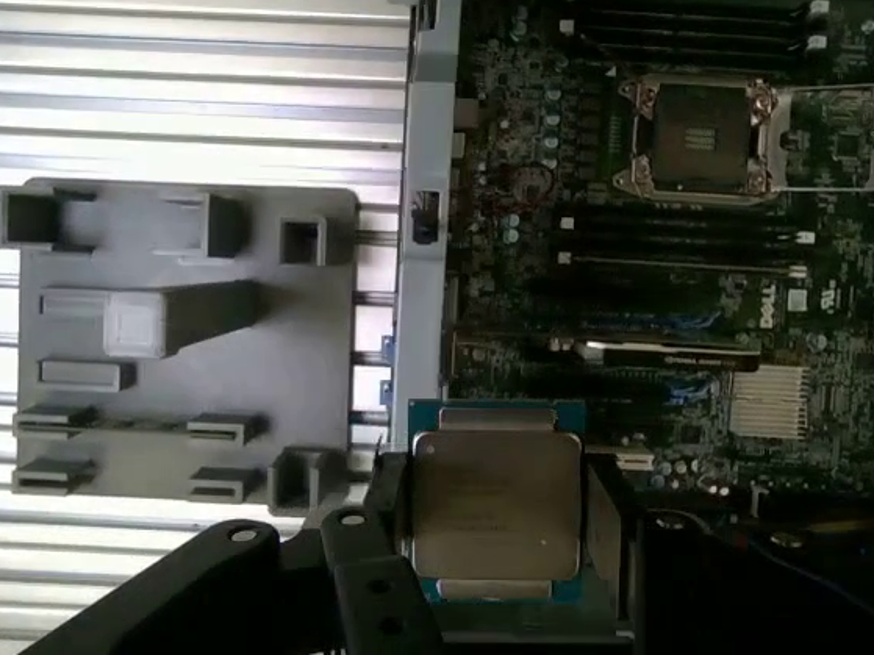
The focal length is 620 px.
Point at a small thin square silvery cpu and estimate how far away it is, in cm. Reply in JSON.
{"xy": [494, 513], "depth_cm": 15.6}
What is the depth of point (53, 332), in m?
0.400
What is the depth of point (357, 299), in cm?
40.5
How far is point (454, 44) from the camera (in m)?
0.242
